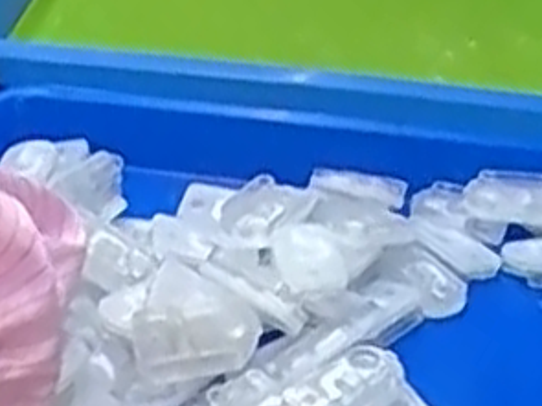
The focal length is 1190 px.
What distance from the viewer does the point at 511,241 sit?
444 mm

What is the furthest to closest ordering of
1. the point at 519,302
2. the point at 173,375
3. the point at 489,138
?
the point at 489,138, the point at 519,302, the point at 173,375

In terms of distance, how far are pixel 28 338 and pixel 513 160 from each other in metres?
0.241

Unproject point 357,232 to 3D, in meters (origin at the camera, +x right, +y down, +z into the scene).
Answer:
(0.030, 0.010, 0.410)

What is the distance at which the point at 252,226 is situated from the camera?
40.3cm

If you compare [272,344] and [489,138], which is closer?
[272,344]

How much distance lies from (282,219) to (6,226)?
0.141m

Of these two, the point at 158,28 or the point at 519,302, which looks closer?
the point at 519,302

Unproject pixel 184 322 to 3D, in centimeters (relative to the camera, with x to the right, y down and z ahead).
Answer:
(-2.5, 3.5, 35.1)

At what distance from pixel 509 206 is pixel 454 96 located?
0.221 ft

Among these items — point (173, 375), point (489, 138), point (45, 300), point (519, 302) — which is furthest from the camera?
point (489, 138)

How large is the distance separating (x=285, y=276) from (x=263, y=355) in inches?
1.03

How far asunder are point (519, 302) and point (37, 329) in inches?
7.73

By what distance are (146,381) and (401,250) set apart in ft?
0.380

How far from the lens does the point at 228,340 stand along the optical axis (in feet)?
1.159

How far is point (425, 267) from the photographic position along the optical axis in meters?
0.420

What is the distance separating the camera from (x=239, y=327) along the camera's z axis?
1.166ft

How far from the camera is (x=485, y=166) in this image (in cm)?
46.7

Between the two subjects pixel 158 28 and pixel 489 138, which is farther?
pixel 158 28

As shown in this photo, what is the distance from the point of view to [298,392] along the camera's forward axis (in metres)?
0.341

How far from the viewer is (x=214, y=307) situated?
0.359 m

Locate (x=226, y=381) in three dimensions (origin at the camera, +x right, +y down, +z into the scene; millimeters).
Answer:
(-13, 53, 357)

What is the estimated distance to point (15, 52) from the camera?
517 mm
